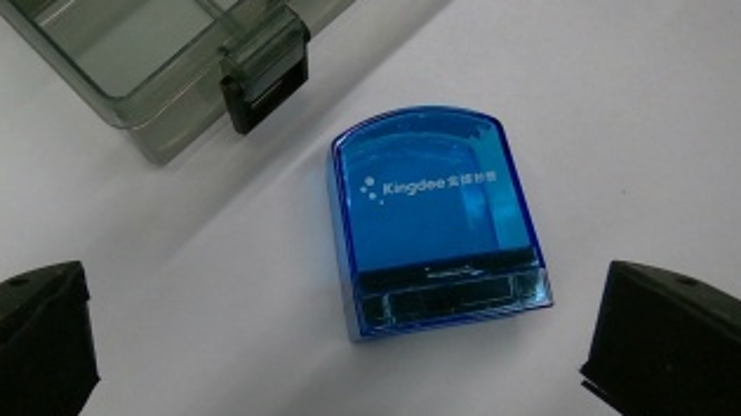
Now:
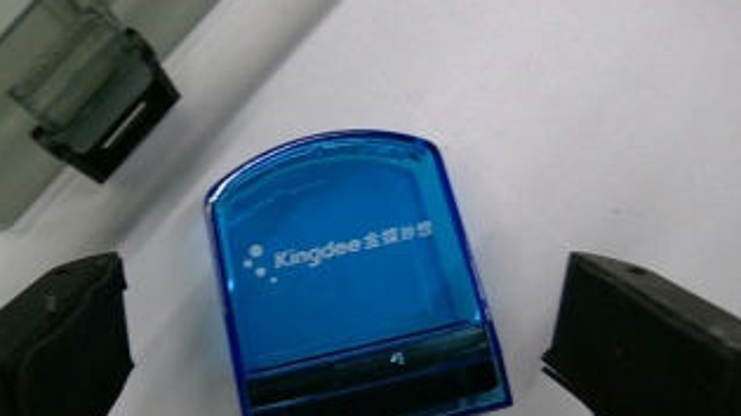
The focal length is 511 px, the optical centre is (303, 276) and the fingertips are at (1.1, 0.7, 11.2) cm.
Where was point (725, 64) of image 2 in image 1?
[703, 95]
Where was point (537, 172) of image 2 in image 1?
[564, 158]
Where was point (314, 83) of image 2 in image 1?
[401, 82]
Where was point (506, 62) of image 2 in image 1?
[543, 79]
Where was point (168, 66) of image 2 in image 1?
[308, 52]
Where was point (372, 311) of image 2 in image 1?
[452, 231]
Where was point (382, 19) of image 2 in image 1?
[453, 41]
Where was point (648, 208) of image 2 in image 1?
[647, 191]
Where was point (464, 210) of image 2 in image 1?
[518, 167]
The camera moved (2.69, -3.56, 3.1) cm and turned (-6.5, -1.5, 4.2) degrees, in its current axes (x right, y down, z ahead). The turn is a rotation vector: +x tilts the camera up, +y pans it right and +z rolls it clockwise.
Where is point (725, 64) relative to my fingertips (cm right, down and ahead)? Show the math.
Match in image 1: (703, 95)
Lens distortion: small
Corrected for the turn = (703, 95) rotated by (6.5, 1.5, -4.2) degrees = (729, -10)
Disparity in y = -10 - 64 = -74 px
Pixels from centre = -10 - 276 = -286 px
Depth = (focal length * move down - pixels from centre * move ahead) / disparity = (511 * (-3.56) - (-286) * 3.1) / (-74) = (-1819.16 - (-886.6)) / (-74) = -932.56 / (-74) = 12.6 cm
Right of the camera = (x - centre x) * depth / focal length = (725 - 303) * 12.6 / 511 = 10.4 cm
Down from the camera = (y - centre y) * depth / focal length = (64 - 276) * 12.6 / 511 = -5.2 cm
Offset = (right, down, depth) - fingertips = (10.4, -5.2, 12.6) - (1.1, 0.7, 11.2) = (9.3, -5.9, 1.4) cm
Between the fingers? no
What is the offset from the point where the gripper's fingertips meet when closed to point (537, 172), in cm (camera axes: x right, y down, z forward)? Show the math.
Match in image 1: (564, 158)
Lens distortion: small
Corrected for the turn = (564, 158) rotated by (6.5, 1.5, -4.2) degrees = (579, 72)
Disparity in y = 72 - 172 = -100 px
Pixels from centre = 72 - 276 = -204 px
Depth = (focal length * move down - pixels from centre * move ahead) / disparity = (511 * (-3.56) - (-204) * 3.1) / (-100) = (-1819.16 - (-632.4)) / (-100) = -1186.76 / (-100) = 11.9 cm
Right of the camera = (x - centre x) * depth / focal length = (537 - 303) * 11.9 / 511 = 5.4 cm
Down from the camera = (y - centre y) * depth / focal length = (172 - 276) * 11.9 / 511 = -2.4 cm
Offset = (right, down, depth) - fingertips = (5.4, -2.4, 11.9) - (1.1, 0.7, 11.2) = (4.3, -3.1, 0.7) cm
Between the fingers? no
